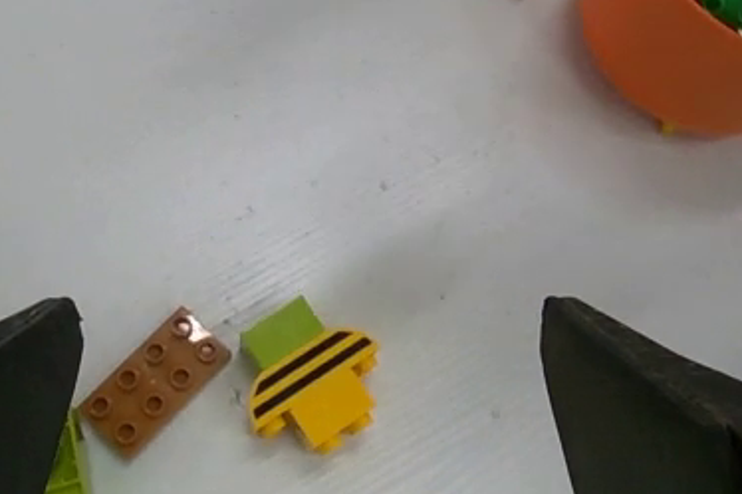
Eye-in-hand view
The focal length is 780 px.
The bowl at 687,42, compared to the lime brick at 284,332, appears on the right side in the image.
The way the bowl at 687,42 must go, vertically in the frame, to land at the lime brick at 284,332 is down.
